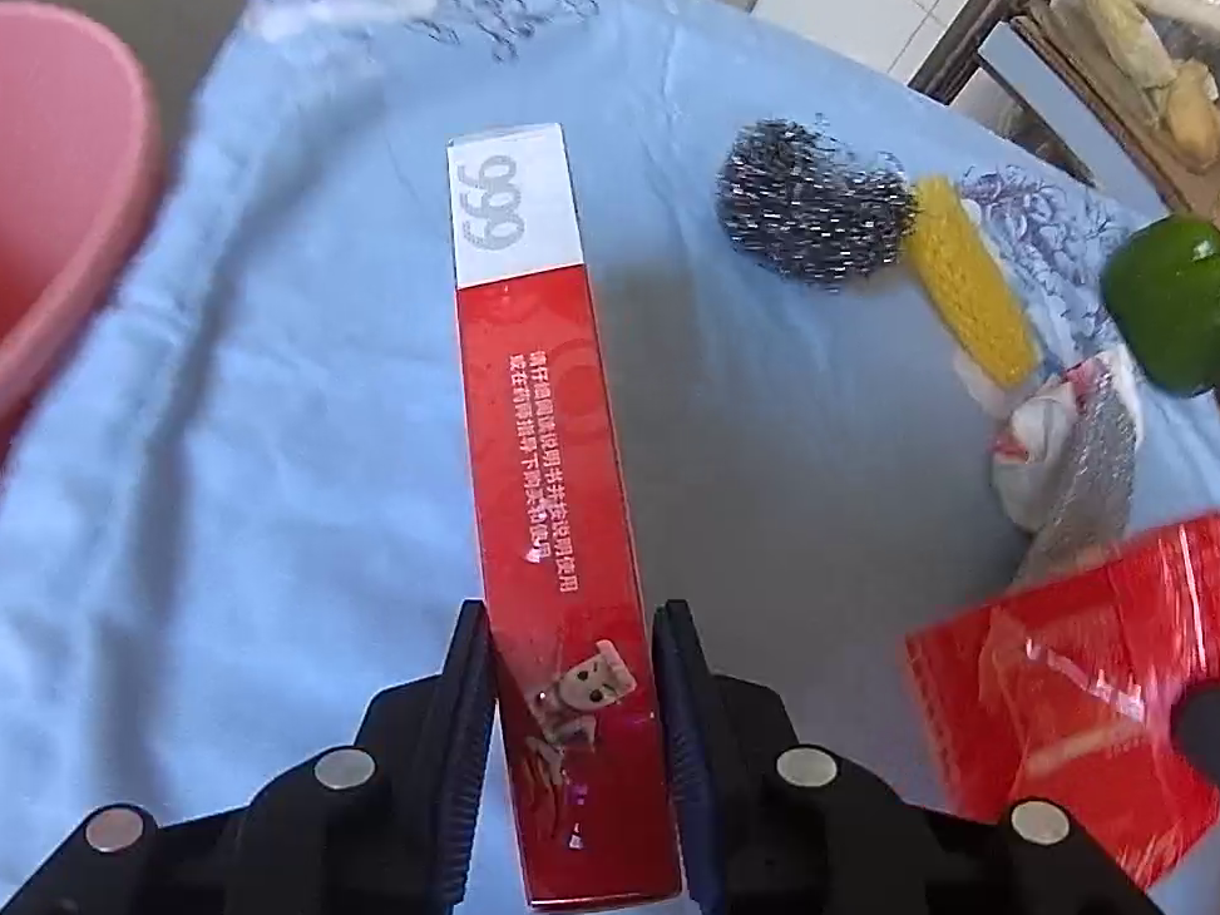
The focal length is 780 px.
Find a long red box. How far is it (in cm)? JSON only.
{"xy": [581, 716], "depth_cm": 10.7}
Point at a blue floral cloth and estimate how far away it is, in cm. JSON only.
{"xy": [225, 540], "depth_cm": 16.3}
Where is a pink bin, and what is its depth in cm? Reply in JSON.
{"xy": [3, 133], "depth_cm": 24.3}
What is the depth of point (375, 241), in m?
0.216
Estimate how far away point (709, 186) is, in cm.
27.3
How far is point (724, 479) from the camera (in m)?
0.215
